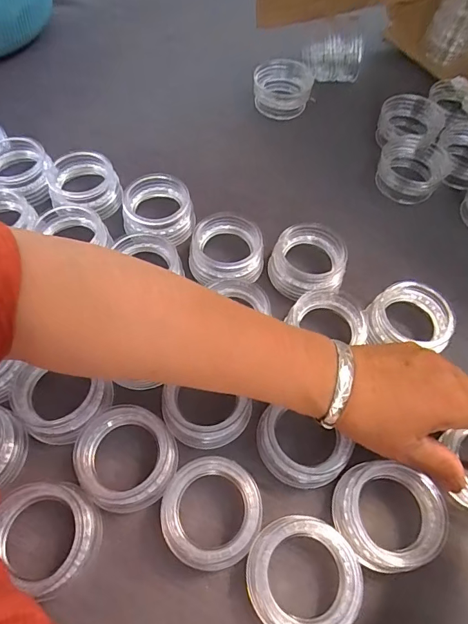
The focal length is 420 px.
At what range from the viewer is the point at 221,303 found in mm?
257

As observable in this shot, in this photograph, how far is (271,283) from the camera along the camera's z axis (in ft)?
1.25

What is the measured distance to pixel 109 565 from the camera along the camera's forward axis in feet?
0.89

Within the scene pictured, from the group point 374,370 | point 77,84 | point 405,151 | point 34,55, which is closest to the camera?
point 374,370

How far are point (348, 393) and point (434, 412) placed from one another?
2.08 inches

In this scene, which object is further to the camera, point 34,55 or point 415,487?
point 34,55

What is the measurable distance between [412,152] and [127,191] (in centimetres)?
30.6

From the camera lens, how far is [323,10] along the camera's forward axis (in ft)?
1.84

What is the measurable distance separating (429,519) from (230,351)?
17.6cm

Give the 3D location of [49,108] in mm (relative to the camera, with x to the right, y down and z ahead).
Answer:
(-293, -323, 665)

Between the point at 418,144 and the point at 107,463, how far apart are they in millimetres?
438

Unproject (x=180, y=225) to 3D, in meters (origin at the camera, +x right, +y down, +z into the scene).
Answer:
(-0.049, -0.080, 0.387)

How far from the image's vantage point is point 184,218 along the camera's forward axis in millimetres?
386

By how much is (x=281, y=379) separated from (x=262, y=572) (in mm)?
121

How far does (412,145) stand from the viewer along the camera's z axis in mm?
456

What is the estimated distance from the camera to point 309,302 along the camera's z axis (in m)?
0.35

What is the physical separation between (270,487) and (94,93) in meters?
0.68

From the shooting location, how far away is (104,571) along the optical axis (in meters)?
0.27

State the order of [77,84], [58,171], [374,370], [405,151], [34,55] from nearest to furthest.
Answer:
[374,370] < [58,171] < [405,151] < [34,55] < [77,84]

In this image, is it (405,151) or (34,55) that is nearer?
(405,151)

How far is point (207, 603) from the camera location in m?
0.26

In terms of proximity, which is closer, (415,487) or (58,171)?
(415,487)

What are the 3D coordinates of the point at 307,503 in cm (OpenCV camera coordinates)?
(5.1, 13.5, 29.4)
